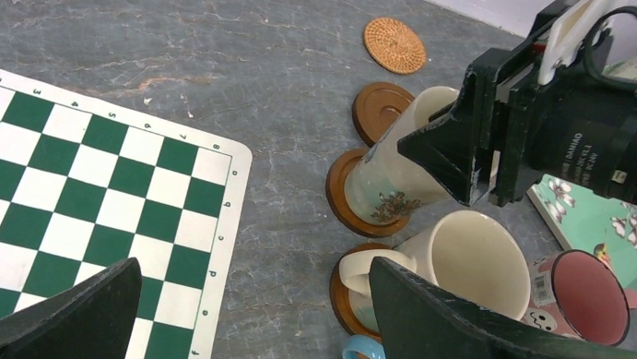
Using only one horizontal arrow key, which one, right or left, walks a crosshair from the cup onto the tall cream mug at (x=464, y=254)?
left
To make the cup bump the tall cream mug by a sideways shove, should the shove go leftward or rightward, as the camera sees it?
leftward
